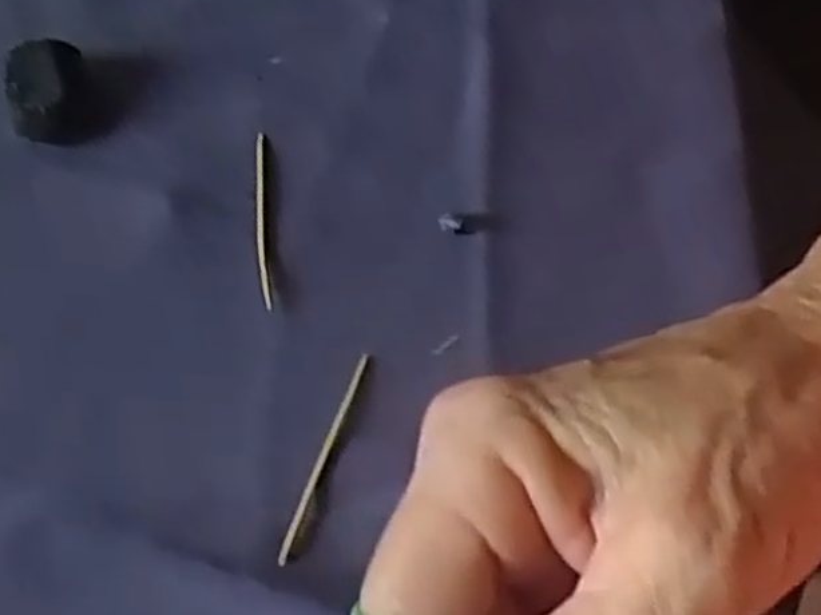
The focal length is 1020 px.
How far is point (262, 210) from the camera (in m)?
0.298
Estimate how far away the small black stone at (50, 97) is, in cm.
30.6
